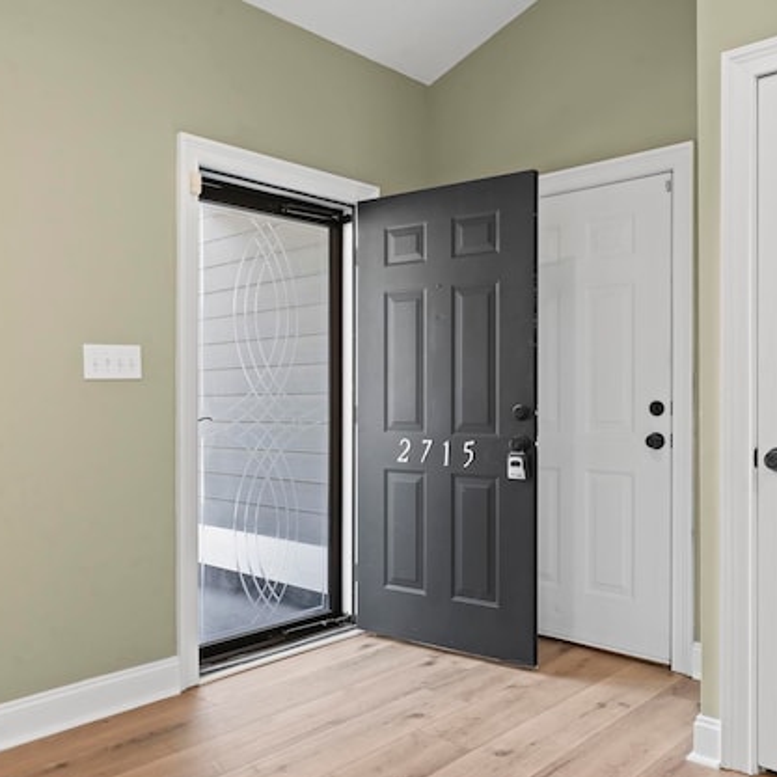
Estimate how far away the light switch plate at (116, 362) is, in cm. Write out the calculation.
Edges: (82, 362), (142, 362)
True size ≈ 21.9 cm
Apparent size = 142 - 82 = 60 px
Focal length ≈ 790 px
Depth = focal length × true size / apparent size = 790 × 21.9 / 60 = 288.4 cm
